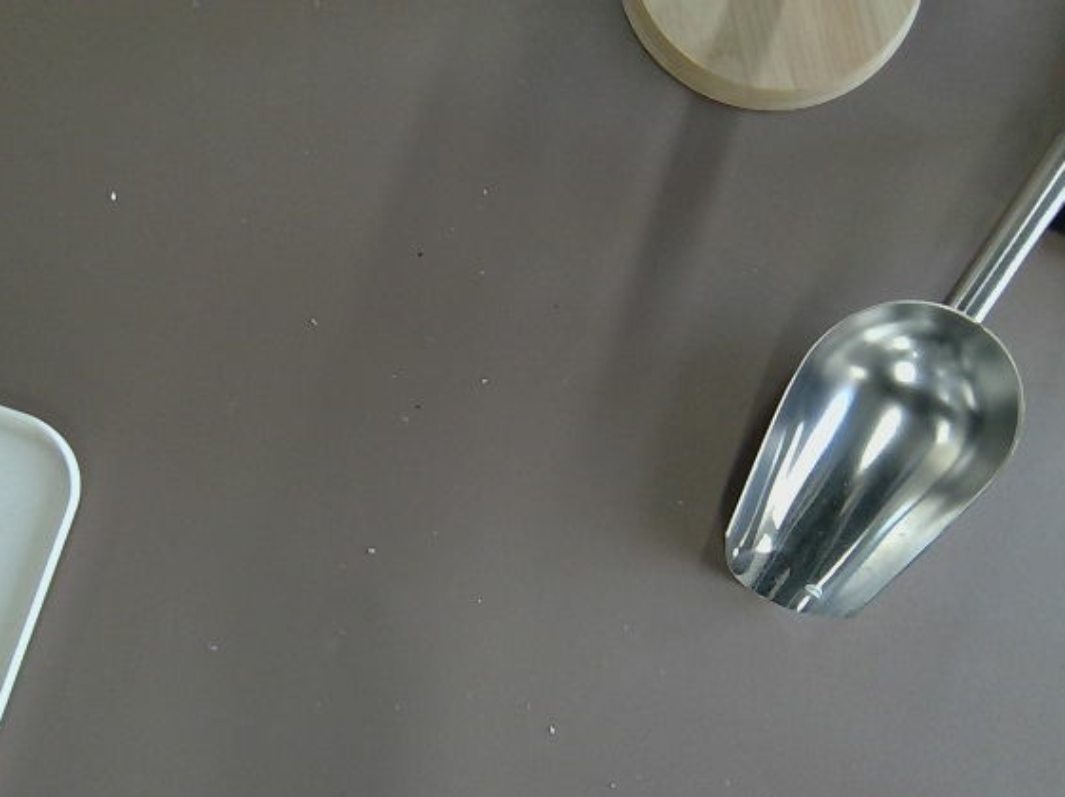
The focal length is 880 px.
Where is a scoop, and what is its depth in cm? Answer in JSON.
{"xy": [896, 422], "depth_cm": 39.4}
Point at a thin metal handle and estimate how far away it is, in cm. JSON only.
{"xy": [1027, 217], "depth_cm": 36.6}
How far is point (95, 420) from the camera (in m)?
0.415
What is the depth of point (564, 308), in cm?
42.0
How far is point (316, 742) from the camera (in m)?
0.406
